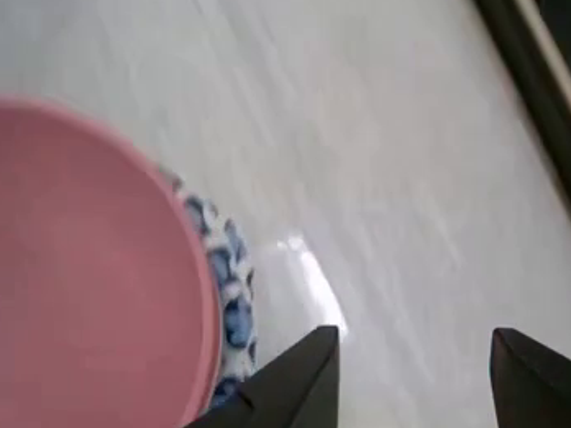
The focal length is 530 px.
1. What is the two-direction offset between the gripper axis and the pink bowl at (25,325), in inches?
Left 5.3 in, then down 1.4 in
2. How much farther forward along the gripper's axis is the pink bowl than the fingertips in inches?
3.1 in
